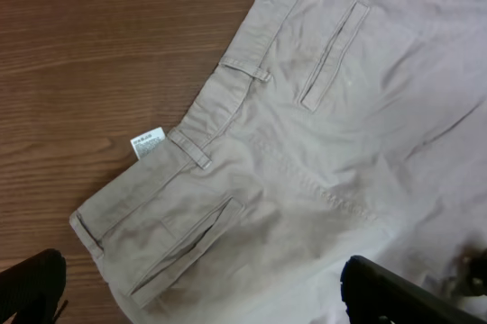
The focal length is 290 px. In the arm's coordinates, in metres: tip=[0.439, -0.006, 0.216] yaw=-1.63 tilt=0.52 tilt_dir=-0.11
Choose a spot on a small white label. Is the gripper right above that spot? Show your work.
Small white label: pixel (145, 142)
Where the gripper would land: (198, 207)
Gap right in the image ≈ -0.058 m
Gap up in the image ≈ 0.071 m
Image right, in the arm's axes = (cos(yaw), sin(yaw)) = (cos(-1.63), sin(-1.63)) = (-0.059, -0.998)
Image up, in the arm's axes = (-sin(yaw), cos(yaw)) = (0.998, -0.059)
Move = gap right × image right + gap up × image up = -0.058 × (-0.059, -0.998) + 0.071 × (0.998, -0.059) = (0.074, 0.054) m
Target = tip + move = (0.439, -0.006) + (0.074, 0.054) = (0.513, 0.048) m
Length of the move = √(0.074² + 0.054²) = 0.092 m
Lined up (within 0.02 m)? 0.092 ≥ 0.02, so no
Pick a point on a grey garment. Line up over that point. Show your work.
Grey garment: pixel (319, 166)
Where the gripper would land: (198, 207)
Gap right in the image ≈ 0.133 m
Gap up in the image ≈ 0.046 m
Image right, in the arm's axes = (cos(yaw), sin(yaw)) = (cos(-1.63), sin(-1.63)) = (-0.059, -0.998)
Image up, in the arm's axes = (-sin(yaw), cos(yaw)) = (0.998, -0.059)
Move = gap right × image right + gap up × image up = 0.133 × (-0.059, -0.998) + 0.046 × (0.998, -0.059) = (0.038, -0.135) m
Target = tip + move = (0.439, -0.006) + (0.038, -0.135) = (0.477, -0.141) m
Length of the move = √(0.038² + (-0.135)²) = 0.140 m
Lined up already (within 0.02 m)? 0.140 ≥ 0.02, so no
